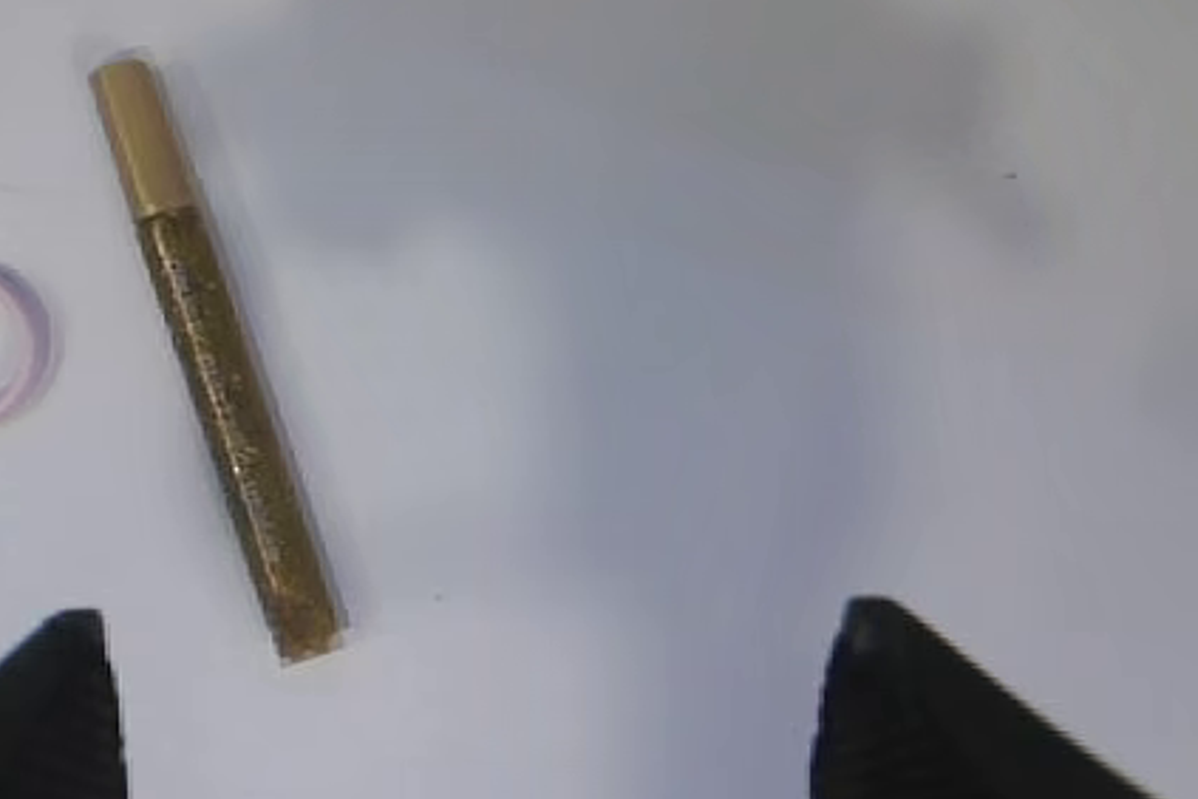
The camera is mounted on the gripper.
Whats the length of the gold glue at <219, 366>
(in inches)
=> I'd put the gold glue at <219, 366> at 5.1 in.
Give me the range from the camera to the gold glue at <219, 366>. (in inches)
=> It's roughly 11.2 in from the lens.
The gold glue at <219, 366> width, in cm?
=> I'd put it at 1.5 cm.
